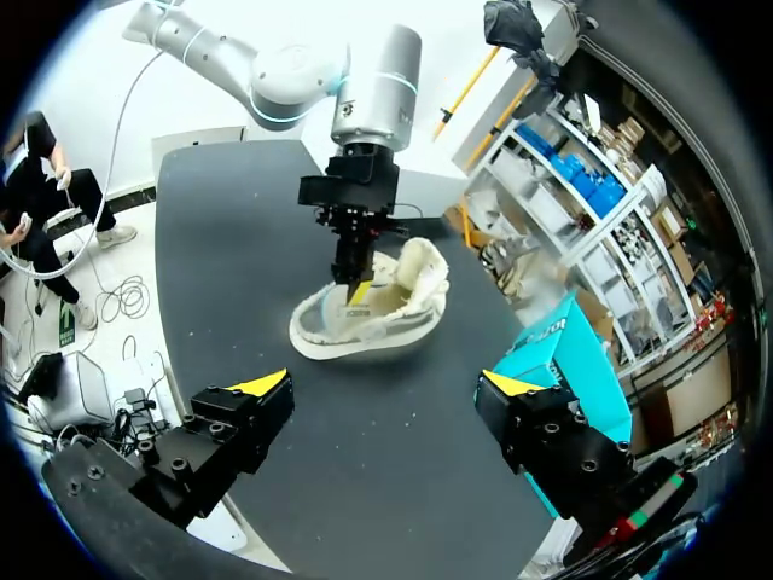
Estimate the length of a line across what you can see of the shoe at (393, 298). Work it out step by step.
Real span ≈ 22.3 cm
Edges: (306, 357), (446, 263)
Span in the image = √((446 - 306)² + (357 - 263)²) = 169 px
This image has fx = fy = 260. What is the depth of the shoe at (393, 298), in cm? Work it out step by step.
Distance = focal length × real span / span in the image = 260 × 22.3 / 169 = 34.3 cm
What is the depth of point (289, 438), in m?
0.246
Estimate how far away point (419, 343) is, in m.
0.412
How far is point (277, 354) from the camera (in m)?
0.299
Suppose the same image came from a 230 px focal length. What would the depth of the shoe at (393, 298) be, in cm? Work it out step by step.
Distance = focal length × real span / span in the image = 230 × 22.3 / 169 = 30.3 cm
